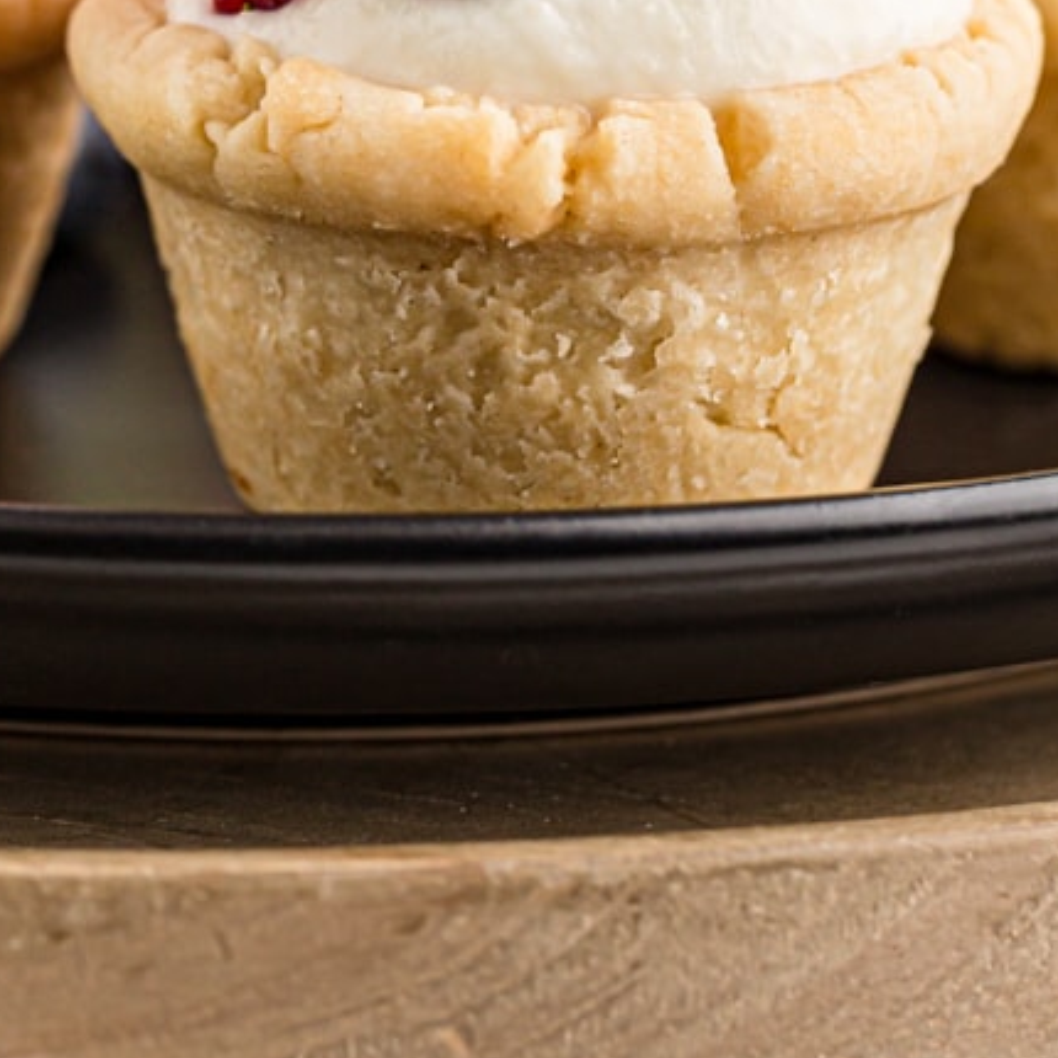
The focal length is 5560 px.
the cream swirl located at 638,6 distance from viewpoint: 288mm
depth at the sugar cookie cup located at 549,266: 289mm
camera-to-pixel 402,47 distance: 289mm
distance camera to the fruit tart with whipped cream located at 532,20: 287mm
